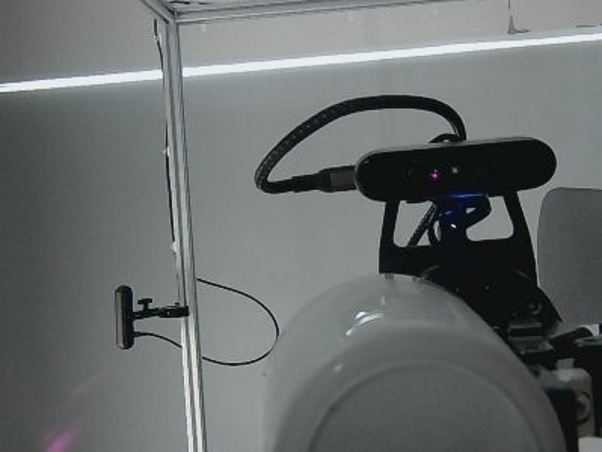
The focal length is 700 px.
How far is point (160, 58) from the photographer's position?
57.79 inches

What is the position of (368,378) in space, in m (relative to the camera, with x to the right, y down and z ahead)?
(0.013, 0.030, 0.135)

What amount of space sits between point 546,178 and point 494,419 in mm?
184

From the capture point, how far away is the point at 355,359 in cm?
13.7

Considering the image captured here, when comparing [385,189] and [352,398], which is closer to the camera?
[352,398]

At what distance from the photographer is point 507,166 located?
0.969 feet

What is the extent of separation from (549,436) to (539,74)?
8.078 feet

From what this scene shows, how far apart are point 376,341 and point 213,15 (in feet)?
4.653

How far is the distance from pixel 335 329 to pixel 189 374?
1377 millimetres

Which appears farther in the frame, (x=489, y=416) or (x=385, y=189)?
(x=385, y=189)

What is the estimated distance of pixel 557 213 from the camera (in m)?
2.039

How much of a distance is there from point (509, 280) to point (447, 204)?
0.043 meters

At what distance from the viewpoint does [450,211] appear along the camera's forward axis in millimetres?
298

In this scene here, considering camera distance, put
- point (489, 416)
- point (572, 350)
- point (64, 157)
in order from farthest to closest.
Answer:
point (64, 157) → point (572, 350) → point (489, 416)

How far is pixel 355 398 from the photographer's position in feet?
0.442

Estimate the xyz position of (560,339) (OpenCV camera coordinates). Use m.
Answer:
(0.084, 0.037, 0.221)

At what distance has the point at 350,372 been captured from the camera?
0.136 meters

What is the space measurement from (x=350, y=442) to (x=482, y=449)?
26 mm

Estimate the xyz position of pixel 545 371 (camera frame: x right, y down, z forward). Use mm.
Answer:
(70, 42, 195)

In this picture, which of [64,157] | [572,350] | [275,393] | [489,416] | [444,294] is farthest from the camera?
[64,157]

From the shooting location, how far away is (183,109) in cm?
148.2

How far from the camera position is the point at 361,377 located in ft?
0.443
